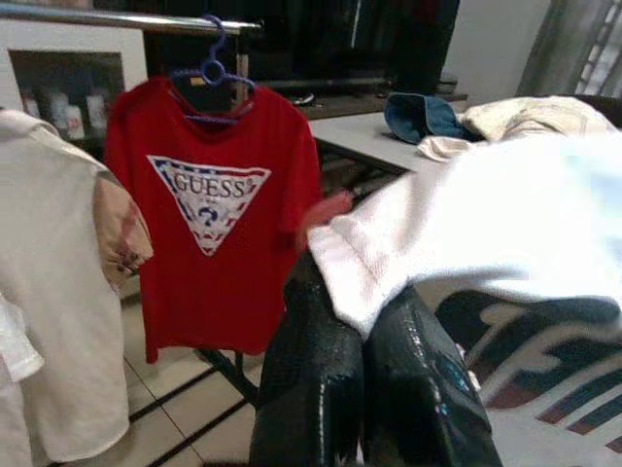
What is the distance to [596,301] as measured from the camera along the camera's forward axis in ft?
0.350

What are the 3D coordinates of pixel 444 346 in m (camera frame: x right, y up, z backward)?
(0.021, -0.018, -0.064)

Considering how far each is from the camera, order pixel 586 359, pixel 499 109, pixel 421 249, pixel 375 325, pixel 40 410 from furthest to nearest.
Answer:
pixel 499 109 → pixel 40 410 → pixel 586 359 → pixel 421 249 → pixel 375 325

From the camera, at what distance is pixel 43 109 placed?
41.08 inches

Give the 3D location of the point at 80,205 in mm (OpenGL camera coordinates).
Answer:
(-317, 37, -523)

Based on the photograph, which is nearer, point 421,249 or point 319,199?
point 421,249

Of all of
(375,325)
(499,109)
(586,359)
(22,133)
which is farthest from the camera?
(499,109)

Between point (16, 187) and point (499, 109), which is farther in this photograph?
point (499, 109)

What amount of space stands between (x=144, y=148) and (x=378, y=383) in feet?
2.619

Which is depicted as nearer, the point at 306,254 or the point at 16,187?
the point at 306,254

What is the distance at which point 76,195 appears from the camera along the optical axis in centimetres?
51.6

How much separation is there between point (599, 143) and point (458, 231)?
0.080m

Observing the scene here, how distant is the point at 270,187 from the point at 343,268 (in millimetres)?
741

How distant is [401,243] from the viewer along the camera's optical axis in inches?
3.57

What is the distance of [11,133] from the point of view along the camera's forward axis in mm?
474

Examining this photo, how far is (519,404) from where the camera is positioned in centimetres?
14.3

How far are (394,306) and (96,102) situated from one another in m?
1.310

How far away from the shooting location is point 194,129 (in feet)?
2.455

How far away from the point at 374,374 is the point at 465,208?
6.2cm

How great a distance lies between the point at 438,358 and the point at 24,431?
0.760 meters

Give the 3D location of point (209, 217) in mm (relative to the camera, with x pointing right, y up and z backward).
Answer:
(-227, 34, -826)

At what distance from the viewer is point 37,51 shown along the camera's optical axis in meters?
0.896

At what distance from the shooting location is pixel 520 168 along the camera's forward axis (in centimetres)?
12.9
